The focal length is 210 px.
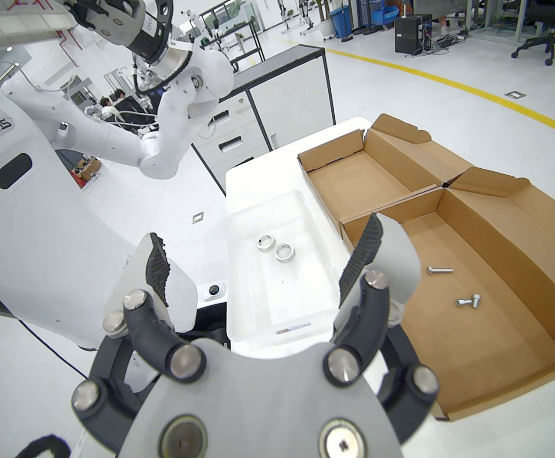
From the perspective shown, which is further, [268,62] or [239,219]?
[268,62]

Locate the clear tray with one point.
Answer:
[282,204]

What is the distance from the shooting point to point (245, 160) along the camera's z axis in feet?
3.890

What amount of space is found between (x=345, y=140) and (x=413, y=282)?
0.656 metres

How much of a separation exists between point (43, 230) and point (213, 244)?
4.713 feet

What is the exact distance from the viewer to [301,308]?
0.407m

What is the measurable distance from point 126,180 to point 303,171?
4107 millimetres

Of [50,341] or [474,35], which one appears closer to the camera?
[50,341]

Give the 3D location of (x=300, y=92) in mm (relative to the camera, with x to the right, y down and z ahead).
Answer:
(153, -605, 964)

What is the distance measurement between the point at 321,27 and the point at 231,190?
5.305m

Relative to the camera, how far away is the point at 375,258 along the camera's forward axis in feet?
0.252

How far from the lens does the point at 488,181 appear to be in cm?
39.1

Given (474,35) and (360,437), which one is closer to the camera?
(360,437)

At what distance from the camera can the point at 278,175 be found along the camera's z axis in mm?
741

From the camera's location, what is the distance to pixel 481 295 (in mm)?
307

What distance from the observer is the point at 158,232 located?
217.0 centimetres

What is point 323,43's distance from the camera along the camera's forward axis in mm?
4410

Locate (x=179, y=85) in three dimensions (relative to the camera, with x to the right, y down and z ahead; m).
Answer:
(-0.152, -0.232, 0.349)
